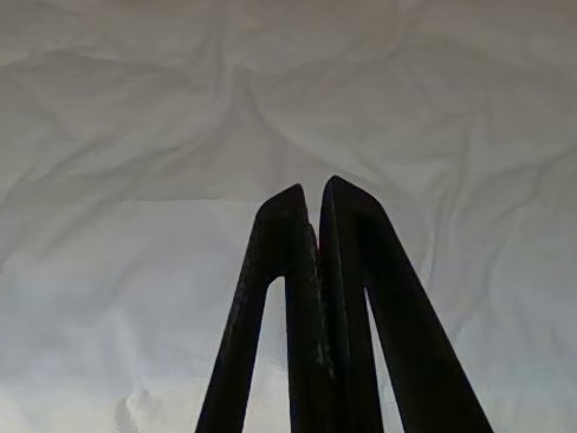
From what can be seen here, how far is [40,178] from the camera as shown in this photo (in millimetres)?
530

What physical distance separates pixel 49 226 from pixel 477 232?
278 millimetres

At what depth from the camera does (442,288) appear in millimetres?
470

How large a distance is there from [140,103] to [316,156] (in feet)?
0.497

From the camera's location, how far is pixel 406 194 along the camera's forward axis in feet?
1.713

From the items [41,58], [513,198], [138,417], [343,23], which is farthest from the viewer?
[343,23]

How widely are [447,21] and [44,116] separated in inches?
14.35

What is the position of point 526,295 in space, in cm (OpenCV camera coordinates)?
(14.3, 4.8, 47.0)

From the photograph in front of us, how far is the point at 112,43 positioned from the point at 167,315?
0.319 metres

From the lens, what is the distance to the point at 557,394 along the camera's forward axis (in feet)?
1.459

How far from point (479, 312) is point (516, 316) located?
2.2 cm

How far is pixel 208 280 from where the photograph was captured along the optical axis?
1.511ft

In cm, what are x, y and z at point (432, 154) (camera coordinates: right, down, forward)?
(10.2, -4.4, 55.5)

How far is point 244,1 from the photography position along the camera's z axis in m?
0.732

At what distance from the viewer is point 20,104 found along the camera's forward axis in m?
0.599

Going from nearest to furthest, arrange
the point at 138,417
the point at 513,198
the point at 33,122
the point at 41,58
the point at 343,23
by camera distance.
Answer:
1. the point at 138,417
2. the point at 513,198
3. the point at 33,122
4. the point at 41,58
5. the point at 343,23

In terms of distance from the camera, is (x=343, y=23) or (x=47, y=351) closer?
(x=47, y=351)

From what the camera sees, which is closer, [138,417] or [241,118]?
[138,417]

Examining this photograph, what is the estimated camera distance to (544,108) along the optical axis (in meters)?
0.598

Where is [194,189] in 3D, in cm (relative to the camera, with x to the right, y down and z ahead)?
(-6.4, -1.7, 51.8)

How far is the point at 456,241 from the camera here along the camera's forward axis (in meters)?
0.494

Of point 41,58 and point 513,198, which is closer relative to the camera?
point 513,198

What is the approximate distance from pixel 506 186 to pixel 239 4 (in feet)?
1.082
